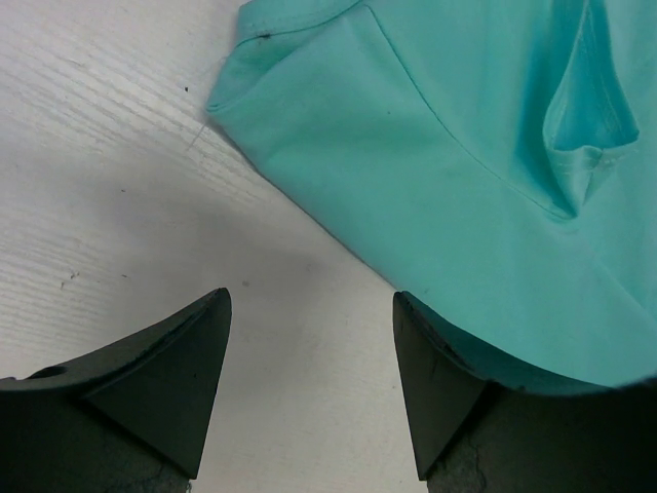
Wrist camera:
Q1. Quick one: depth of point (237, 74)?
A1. 16.5 cm.

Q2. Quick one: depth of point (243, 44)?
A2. 16.5 cm.

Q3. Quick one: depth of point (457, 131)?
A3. 22.2 cm.

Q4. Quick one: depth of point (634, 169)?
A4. 28.7 cm.

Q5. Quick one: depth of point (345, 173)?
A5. 20.1 cm.

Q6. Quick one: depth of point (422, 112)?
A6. 21.1 cm.

